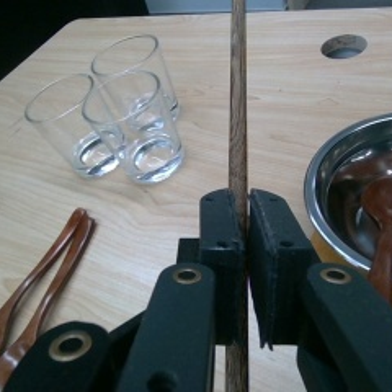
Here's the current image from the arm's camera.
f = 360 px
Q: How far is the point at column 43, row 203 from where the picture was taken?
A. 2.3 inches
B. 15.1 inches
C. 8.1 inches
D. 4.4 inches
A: B.
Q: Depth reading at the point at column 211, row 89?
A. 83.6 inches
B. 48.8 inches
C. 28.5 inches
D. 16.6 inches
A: D.
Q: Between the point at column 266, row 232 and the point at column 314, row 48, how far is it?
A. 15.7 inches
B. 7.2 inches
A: A.
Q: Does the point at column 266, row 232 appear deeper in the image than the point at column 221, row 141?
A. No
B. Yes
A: A.
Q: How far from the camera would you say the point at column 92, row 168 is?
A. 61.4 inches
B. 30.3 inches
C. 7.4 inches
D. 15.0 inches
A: D.
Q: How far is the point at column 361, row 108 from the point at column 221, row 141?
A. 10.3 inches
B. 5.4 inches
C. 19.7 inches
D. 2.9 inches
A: B.
